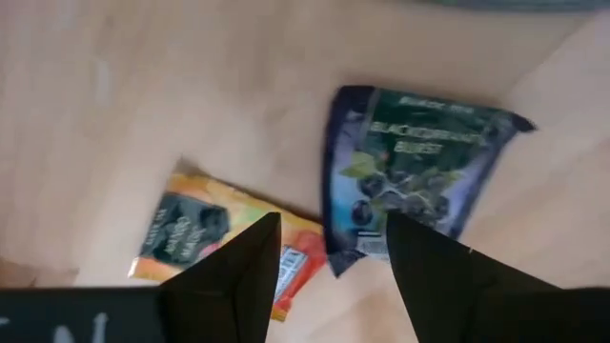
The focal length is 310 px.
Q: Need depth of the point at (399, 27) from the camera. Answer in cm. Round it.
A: Maybe 8 cm.
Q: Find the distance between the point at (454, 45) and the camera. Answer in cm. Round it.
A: I'd say 9 cm.
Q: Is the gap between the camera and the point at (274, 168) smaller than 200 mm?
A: yes
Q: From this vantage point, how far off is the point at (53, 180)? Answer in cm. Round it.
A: The camera is 11 cm from the point at (53, 180).
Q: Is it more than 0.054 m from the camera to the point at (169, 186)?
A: yes
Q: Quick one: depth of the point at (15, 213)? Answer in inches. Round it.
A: Its depth is about 5 in.
